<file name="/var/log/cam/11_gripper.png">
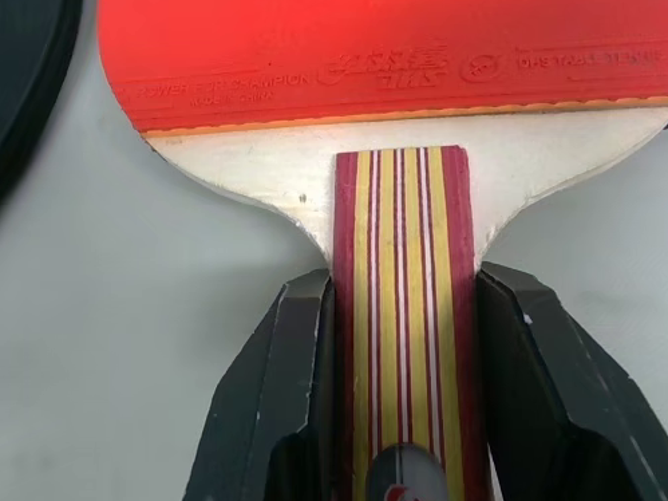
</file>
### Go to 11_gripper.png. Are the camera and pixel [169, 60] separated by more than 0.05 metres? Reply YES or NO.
YES.

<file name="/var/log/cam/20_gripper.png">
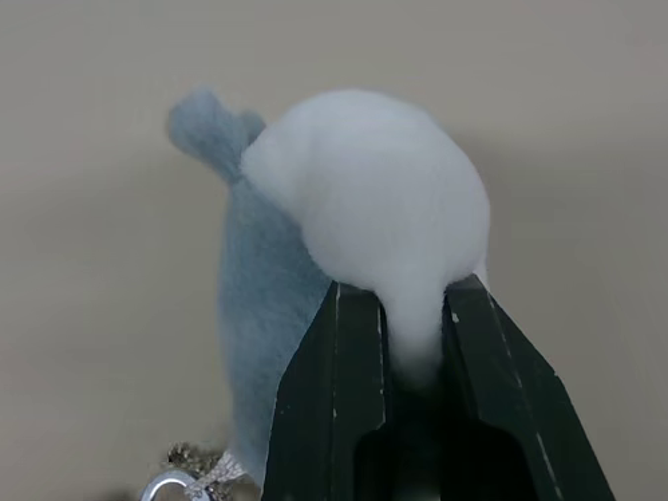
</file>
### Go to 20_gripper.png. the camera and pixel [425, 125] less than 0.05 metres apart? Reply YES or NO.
NO.

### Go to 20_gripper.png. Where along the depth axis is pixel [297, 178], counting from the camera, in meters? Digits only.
0.087

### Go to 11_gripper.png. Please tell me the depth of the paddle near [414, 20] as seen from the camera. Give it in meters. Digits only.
0.105

